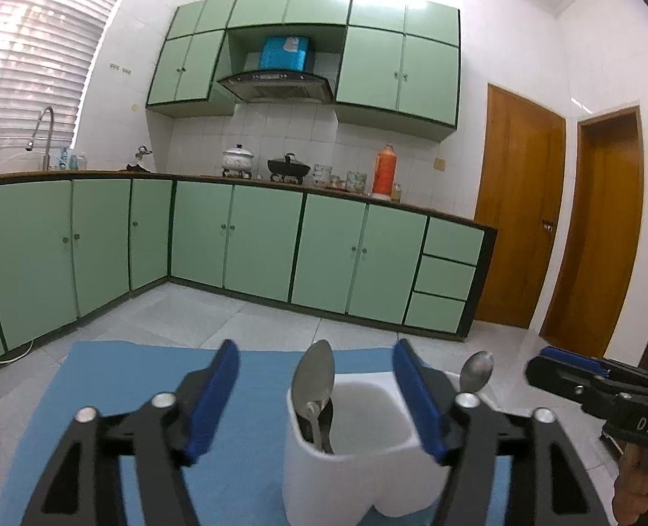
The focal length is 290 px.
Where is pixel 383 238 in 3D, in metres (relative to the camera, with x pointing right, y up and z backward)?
(0.348, 0.144, -1.648)

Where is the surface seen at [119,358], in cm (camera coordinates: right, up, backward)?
(-28.2, -12.8, -30.4)

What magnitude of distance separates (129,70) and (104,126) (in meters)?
0.509

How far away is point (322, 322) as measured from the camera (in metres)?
1.750

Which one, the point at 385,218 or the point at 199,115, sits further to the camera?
the point at 199,115

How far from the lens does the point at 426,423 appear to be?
7.5 centimetres

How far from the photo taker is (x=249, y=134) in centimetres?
215.8

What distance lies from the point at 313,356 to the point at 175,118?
9.292ft

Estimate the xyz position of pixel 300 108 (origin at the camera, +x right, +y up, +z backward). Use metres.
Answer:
(-0.179, 1.250, -2.066)

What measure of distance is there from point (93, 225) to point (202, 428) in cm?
152.9

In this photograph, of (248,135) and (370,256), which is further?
(248,135)

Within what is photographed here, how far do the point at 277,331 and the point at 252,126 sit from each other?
1.661 metres

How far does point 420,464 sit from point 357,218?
154.8 centimetres

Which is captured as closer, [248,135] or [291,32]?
[291,32]

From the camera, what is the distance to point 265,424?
271 mm

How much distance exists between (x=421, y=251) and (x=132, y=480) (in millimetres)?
1678

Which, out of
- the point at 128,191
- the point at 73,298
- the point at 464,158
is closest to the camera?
the point at 73,298

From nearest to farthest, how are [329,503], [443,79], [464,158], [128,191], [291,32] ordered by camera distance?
1. [329,503]
2. [128,191]
3. [443,79]
4. [291,32]
5. [464,158]

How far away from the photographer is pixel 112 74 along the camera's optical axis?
1.280 meters

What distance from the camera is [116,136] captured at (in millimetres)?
1563

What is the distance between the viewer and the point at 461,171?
2002 mm

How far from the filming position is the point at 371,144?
6.759 ft

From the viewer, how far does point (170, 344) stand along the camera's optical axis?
118.1cm
